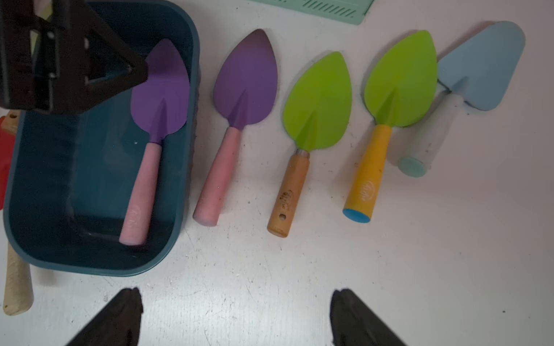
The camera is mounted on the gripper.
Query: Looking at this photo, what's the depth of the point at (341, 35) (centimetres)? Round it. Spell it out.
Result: Thirty-one centimetres
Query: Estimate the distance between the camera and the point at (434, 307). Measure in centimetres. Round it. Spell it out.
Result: Twenty-nine centimetres
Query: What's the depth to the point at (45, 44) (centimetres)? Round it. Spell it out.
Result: Thirteen centimetres
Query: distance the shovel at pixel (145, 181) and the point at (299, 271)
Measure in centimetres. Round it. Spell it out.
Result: Nineteen centimetres
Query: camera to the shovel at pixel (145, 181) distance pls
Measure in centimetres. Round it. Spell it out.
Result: Twenty-five centimetres
